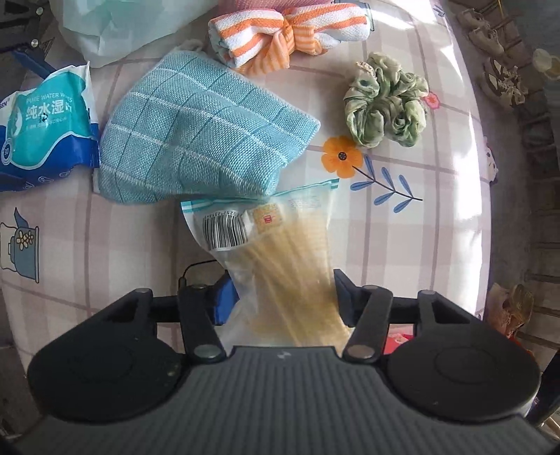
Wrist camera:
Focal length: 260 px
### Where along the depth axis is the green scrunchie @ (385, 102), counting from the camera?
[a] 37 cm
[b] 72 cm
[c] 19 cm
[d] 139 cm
[c]

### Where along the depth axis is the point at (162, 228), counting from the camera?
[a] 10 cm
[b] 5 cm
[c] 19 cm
[c]

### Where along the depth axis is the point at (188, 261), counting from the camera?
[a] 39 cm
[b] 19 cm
[b]

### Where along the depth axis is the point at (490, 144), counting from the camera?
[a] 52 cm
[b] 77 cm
[b]

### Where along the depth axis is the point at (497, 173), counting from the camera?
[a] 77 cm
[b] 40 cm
[a]

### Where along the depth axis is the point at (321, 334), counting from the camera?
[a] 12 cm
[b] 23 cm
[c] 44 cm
[a]

